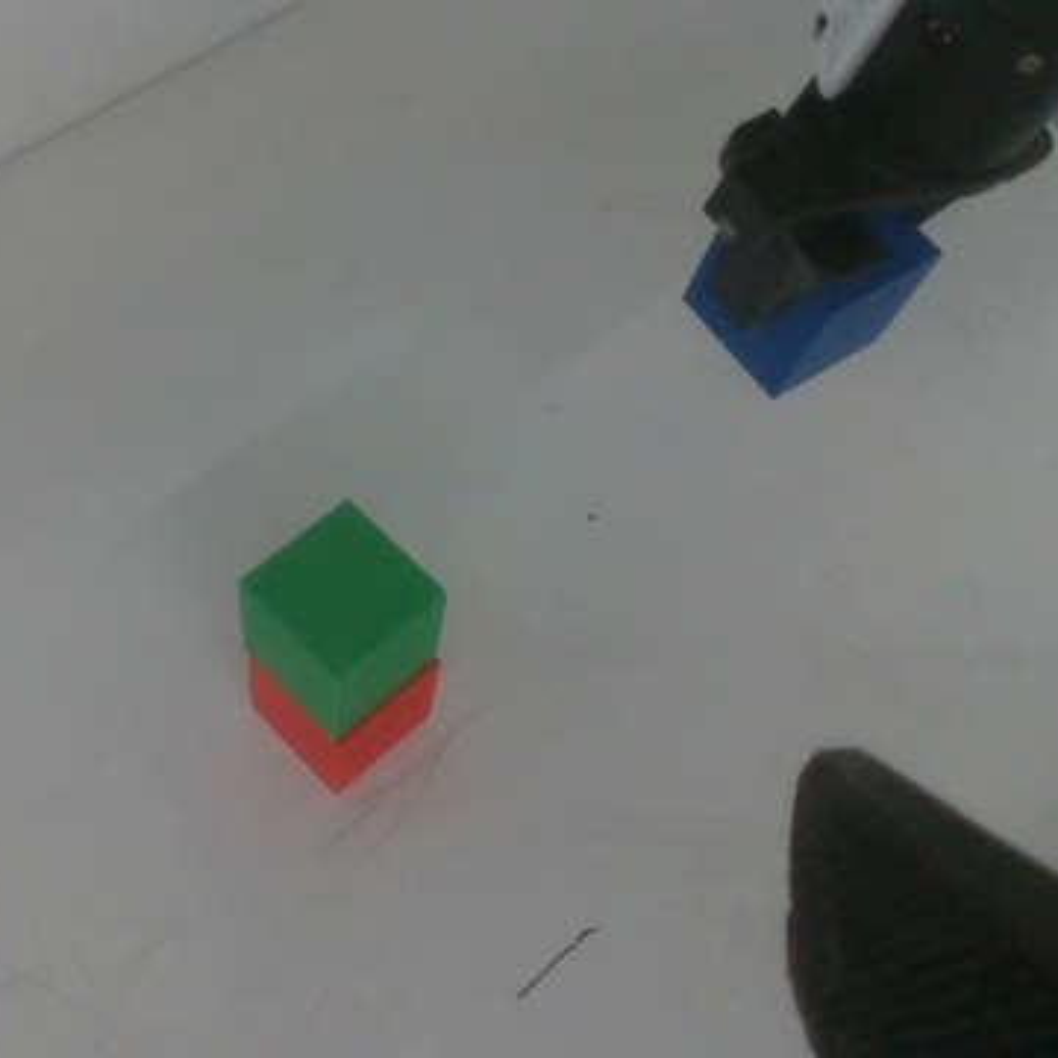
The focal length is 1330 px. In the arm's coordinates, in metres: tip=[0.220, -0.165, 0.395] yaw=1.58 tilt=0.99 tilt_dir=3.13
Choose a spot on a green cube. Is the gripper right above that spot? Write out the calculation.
Green cube: pixel (342, 603)
Spot straight below the gripper: below the picture
Offset right in the picture ≈ -0.006 m
Offset up in the picture ≈ 0.184 m
Picture right, in the arm's axes = (cos(yaw), sin(yaw)) = (cos(1.58), sin(1.58)) = (-0.009, 1.000)
Picture up, in the arm's axes = (-sin(yaw), cos(yaw)) = (-1.000, -0.009)
Move = offset right × picture right + offset up × picture up = -0.006 × (-0.009, 1.000) + 0.184 × (-1.000, -0.009) = (-0.184, -0.008) m
Target = tip + move = (0.220, -0.165) + (-0.184, -0.008) = (0.036, -0.173) m
Length of the move = √((-0.184)² + (-0.008)²) = 0.184 m
Lined up (within 0.02 m)? 0.184 ≥ 0.02, so no
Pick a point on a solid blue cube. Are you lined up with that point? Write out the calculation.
Solid blue cube: pixel (839, 318)
Spot straight below the gripper: below the picture
Offset right in the picture ≈ 0.141 m
Offset up in the picture ≈ 0.223 m
Picture right, in the arm's axes = (cos(yaw), sin(yaw)) = (cos(1.58), sin(1.58)) = (-0.009, 1.000)
Picture up, in the arm's axes = (-sin(yaw), cos(yaw)) = (-1.000, -0.009)
Move = offset right × picture right + offset up × picture up = 0.141 × (-0.009, 1.000) + 0.223 × (-1.000, -0.009) = (-0.224, 0.139) m
Target = tip + move = (0.220, -0.165) + (-0.224, 0.139) = (-0.004, -0.026) m
Length of the move = √((-0.224)² + 0.139²) = 0.264 m
Lined up (within 0.02 m)? 0.264 ≥ 0.02, so no
